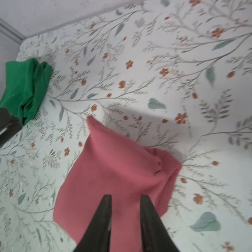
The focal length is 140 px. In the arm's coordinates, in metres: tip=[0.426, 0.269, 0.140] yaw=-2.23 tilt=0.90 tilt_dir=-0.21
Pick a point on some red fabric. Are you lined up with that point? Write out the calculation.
Red fabric: pixel (113, 170)
Where the gripper would land if it went straight down: (160, 188)
Offset right in the image ≈ -0.066 m
Offset up in the image ≈ 0.021 m
Image right, in the arm's axes = (cos(yaw), sin(yaw)) = (cos(-2.23), sin(-2.23)) = (-0.612, -0.790)
Image up, in the arm's axes = (-sin(yaw), cos(yaw)) = (0.790, -0.612)
Move = offset right × image right + offset up × image up = -0.066 × (-0.612, -0.790) + 0.021 × (0.790, -0.612) = (0.057, 0.039) m
Goal = tip + move = (0.426, 0.269) + (0.057, 0.039) = (0.483, 0.308) m
Distance to move = √(0.057² + 0.039²) = 0.069 m
Lined up (within 0.02 m)? 0.069 ≥ 0.02, so no
